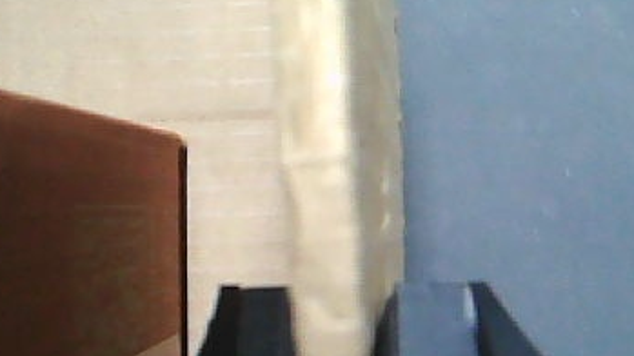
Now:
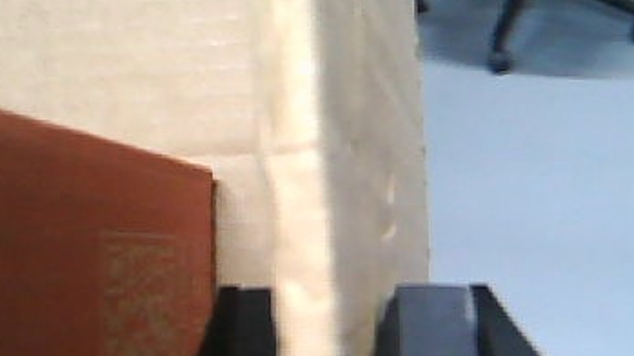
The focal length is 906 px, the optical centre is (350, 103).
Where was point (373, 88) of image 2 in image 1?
[381, 82]
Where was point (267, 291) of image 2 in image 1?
[279, 299]
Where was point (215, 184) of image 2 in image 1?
[184, 150]
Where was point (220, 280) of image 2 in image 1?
[186, 248]
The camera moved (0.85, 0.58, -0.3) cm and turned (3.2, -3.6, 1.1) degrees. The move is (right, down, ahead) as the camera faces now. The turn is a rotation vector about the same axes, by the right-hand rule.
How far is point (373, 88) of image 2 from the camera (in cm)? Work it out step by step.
Same point in image 1: (381, 82)
Lens distortion: small
Without the rotation = (381, 82) rotated by (-3.2, 3.6, -1.1) degrees = (438, 132)
Shift in x = 438 − 373 = 65 px
Pixels from centre = 438 − 350 = 88 px
Depth = (focal length × move right − pixels from centre × move ahead) ÷ shift = (906 × 0.85 − 88 × (-0.3)) ÷ 65 = (770.1 − (-26.4)) ÷ 65 = 796.5 ÷ 65 = 12.3 cm
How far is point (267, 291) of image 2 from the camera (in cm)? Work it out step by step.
Same point in image 1: (279, 299)
Lens distortion: small
Without the rotation = (279, 299) rotated by (-3.2, 3.6, -1.1) degrees = (340, 353)
Shift in x = 340 − 267 = 73 px
Pixels from centre = 340 − 350 = -10 px
Depth = (focal length × move right − pixels from centre × move ahead) ÷ shift = (906 × 0.85 − (-10) × (-0.3)) ÷ 73 = (770.1 − 3) ÷ 73 = 767.1 ÷ 73 = 10.5 cm
